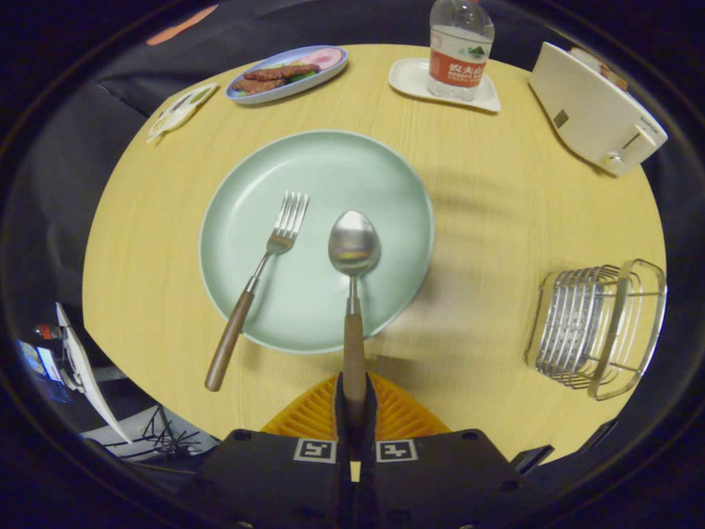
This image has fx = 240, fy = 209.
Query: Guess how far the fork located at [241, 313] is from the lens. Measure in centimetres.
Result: Depth: 17.2 centimetres.
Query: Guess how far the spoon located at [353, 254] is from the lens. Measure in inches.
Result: It's roughly 6.8 inches from the lens.
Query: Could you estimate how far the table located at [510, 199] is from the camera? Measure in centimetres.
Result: About 17.8 centimetres from the camera.
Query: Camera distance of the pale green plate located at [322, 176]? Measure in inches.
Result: About 8.1 inches.
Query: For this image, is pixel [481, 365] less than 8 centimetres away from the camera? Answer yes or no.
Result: No.
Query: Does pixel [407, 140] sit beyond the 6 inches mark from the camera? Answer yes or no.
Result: Yes.
